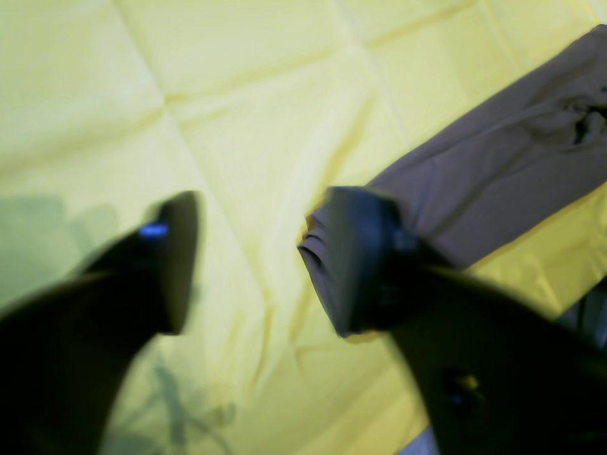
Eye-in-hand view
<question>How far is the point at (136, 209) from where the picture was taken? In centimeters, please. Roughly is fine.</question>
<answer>The depth is 29 centimeters.</answer>
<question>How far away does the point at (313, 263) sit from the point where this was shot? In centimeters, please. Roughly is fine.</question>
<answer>The depth is 34 centimeters.</answer>
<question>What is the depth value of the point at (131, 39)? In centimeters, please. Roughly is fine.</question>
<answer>The depth is 30 centimeters.</answer>
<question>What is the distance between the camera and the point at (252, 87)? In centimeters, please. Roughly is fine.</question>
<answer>Roughly 34 centimeters from the viewpoint.</answer>
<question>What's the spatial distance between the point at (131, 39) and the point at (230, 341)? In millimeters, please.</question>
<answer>Just about 286 millimeters.</answer>
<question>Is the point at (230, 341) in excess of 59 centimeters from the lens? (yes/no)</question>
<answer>no</answer>
